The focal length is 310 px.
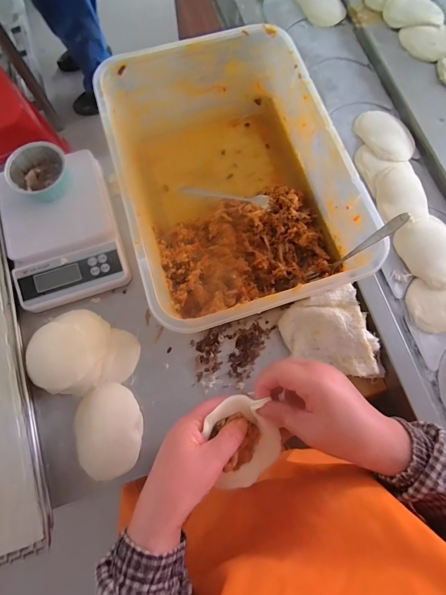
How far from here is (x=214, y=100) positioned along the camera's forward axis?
50.5cm

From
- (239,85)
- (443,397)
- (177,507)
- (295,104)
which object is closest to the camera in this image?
(177,507)

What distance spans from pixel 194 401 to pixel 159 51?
48.6 cm

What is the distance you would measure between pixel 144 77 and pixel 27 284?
0.340 metres

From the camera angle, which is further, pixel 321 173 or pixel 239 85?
pixel 239 85

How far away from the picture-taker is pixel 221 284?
0.424 m

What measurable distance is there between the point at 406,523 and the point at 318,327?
0.227m

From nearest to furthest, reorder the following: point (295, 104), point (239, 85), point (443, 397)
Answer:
point (443, 397) → point (295, 104) → point (239, 85)

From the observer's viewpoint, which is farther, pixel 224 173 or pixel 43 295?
pixel 224 173

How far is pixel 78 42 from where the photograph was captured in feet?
3.979

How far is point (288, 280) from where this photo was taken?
446 millimetres

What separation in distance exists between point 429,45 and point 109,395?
2.463 feet

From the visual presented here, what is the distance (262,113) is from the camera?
532mm

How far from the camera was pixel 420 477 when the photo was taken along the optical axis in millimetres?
248

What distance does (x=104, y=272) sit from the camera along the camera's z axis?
44.1 cm

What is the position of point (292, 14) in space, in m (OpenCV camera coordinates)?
(0.129, -0.521, 0.570)

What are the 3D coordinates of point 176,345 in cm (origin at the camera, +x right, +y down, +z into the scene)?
(-6.6, 6.8, 43.8)

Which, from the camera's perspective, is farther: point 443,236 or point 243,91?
point 243,91

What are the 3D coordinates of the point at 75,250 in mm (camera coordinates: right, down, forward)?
(-217, -69, 455)

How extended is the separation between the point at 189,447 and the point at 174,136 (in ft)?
1.565

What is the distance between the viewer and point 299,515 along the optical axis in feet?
0.886

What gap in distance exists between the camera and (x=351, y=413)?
0.866 feet

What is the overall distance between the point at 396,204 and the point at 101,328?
449 millimetres
